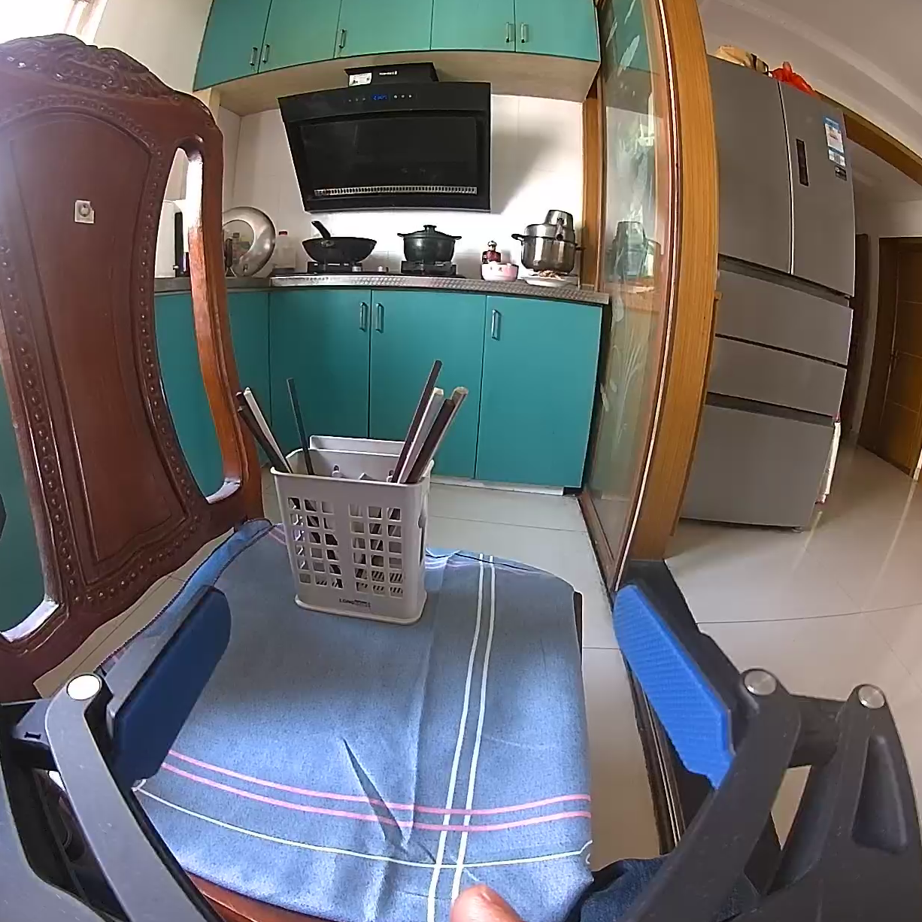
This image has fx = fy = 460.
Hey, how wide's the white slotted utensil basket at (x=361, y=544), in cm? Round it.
13 centimeters
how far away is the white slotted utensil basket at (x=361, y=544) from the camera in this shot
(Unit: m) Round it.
0.42 meters
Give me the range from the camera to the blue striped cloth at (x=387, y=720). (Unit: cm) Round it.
31 centimeters
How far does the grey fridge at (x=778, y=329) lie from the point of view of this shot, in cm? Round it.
125 centimeters
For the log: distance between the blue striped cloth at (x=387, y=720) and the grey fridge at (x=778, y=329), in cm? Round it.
173 centimeters
